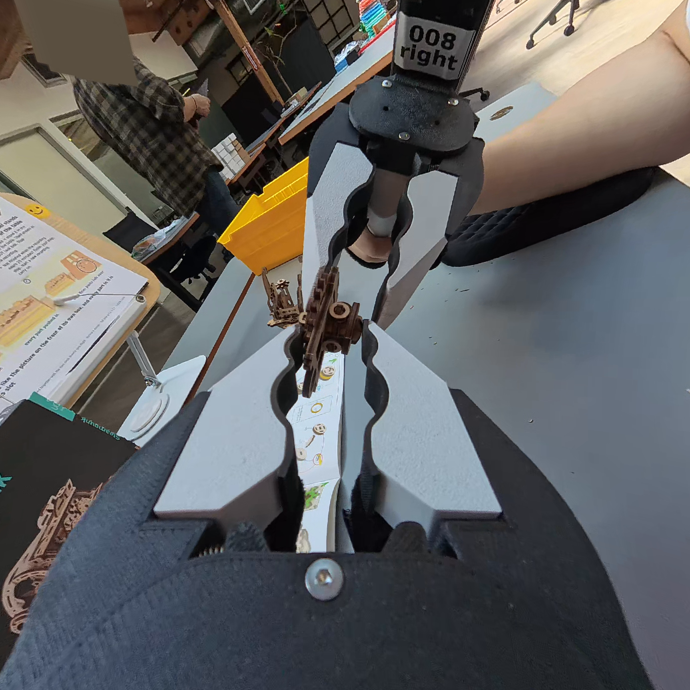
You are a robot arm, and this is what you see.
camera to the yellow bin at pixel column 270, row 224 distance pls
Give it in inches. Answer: Roughly 22.9 inches.
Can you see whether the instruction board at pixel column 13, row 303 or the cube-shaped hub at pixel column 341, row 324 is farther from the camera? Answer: The instruction board, it's more distant.
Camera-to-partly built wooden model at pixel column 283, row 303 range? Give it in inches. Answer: The depth is 15.8 inches.
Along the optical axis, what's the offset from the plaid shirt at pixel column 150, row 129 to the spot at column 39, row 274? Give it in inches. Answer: Close to -51.0 inches.
